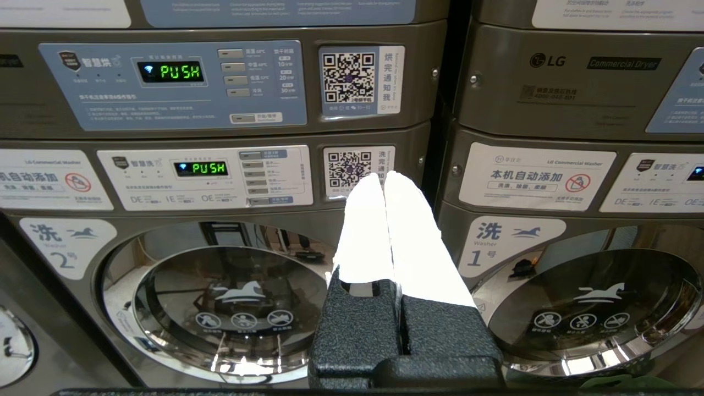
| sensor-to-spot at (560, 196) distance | 0.530 m. |
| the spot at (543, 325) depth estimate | 0.770 m. |
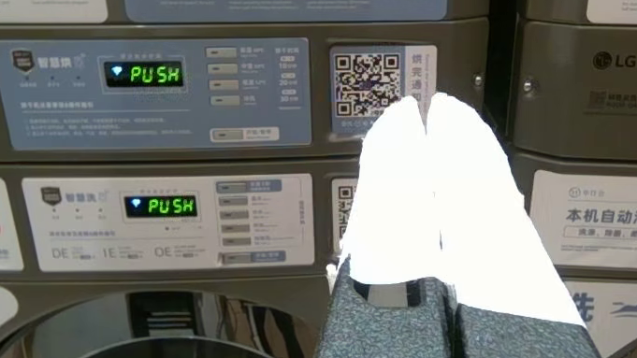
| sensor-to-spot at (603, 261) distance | 0.619 m. |
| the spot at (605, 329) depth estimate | 0.652 m. |
